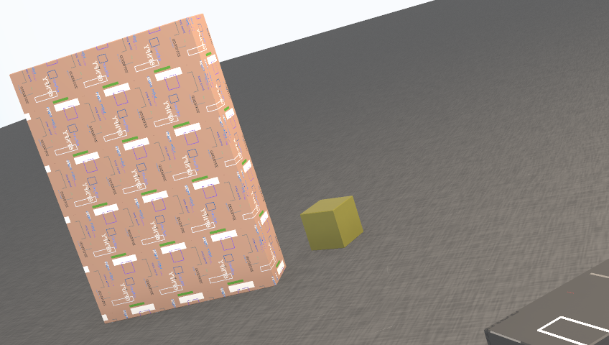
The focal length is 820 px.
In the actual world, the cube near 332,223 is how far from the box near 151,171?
20.8 cm
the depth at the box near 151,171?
85.5 cm
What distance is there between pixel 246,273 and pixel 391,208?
23.2 cm
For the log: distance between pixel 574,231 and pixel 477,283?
11.8 cm
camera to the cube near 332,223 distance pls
91.3 cm
